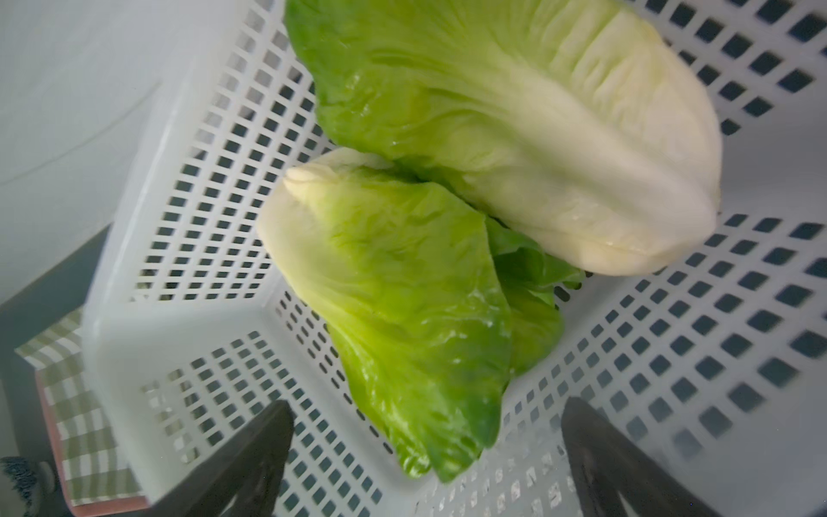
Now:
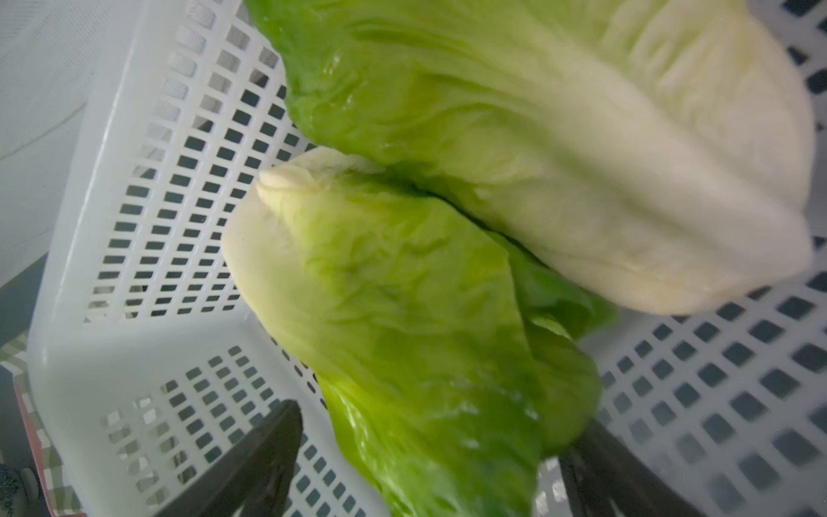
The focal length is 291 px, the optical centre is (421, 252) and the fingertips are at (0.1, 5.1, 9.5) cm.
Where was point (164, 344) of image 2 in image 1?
[194, 325]
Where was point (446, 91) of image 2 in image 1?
[439, 101]
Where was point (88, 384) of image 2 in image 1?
[130, 358]
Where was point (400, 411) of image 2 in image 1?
[405, 348]
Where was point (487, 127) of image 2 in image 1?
[470, 127]
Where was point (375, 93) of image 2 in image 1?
[386, 103]
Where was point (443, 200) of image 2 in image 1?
[438, 184]
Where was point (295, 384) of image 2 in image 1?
[308, 366]
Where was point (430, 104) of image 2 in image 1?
[427, 110]
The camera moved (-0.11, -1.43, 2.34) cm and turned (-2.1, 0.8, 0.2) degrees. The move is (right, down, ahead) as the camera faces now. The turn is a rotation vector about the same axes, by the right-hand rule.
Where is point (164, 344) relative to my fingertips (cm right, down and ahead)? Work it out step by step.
Match in image 1: (194, 325)
Lens distortion: small
Without the rotation = (194, 325) rotated by (2.1, -0.8, -0.2) degrees = (190, 315)
Disparity in y = 315 − 344 = -29 px
Pixels from centre = 315 − 252 = 63 px
Depth = (focal length × move down − pixels from centre × move ahead) ÷ disparity = (291 × (-1.43) − 63 × 2.34) ÷ (-29) = (-416.13 − 147.42) ÷ (-29) = -563.55 ÷ (-29) = 19.4 cm
Right of the camera ≈ -17.3 cm
Down from the camera ≈ 5.8 cm
Offset = (right, down, depth) − fingertips = (-17.3, 5.8, 19.4) − (0.1, 5.1, 9.5) = (-17.4, 0.7, 9.9) cm
Would closing now pinch that exact spot? no
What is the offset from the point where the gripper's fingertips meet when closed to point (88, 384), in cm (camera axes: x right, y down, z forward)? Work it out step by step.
Match in image 1: (130, 358)
Lens distortion: small
Without the rotation = (130, 358) rotated by (2.1, -0.8, -0.2) degrees = (126, 348)
Disparity in x = 126 − 88 = 38 px
Pixels from centre = 126 − 421 = -295 px
Depth = (focal length × move right − pixels from centre × move ahead) ÷ disparity = (291 × (-0.11) − (-295) × 2.34) ÷ 38 = (-32.01 − (-690.3)) ÷ 38 = 658.29 ÷ 38 = 17.3 cm
Right of the camera ≈ -19.9 cm
Down from the camera ≈ 7.4 cm
Offset = (right, down, depth) − fingertips = (-19.9, 7.4, 17.3) − (0.1, 5.1, 9.5) = (-20.0, 2.3, 7.8) cm
Would closing now pinch that exact spot? no
